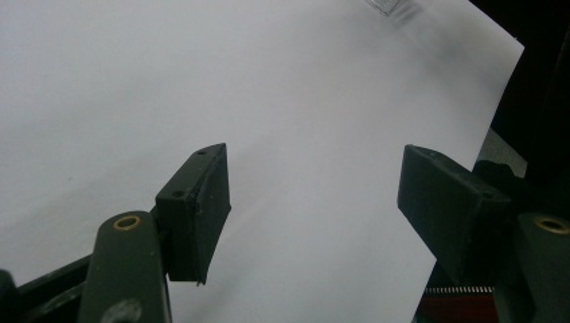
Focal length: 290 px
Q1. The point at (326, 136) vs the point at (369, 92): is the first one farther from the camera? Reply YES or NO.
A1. NO.

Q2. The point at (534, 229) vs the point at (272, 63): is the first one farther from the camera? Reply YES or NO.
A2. NO.

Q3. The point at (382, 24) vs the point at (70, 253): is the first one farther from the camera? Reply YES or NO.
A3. YES.

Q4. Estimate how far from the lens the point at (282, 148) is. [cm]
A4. 19.7cm.

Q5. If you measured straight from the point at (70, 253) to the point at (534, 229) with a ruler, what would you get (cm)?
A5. 16.7cm.

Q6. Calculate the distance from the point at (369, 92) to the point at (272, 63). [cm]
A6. 9.1cm.

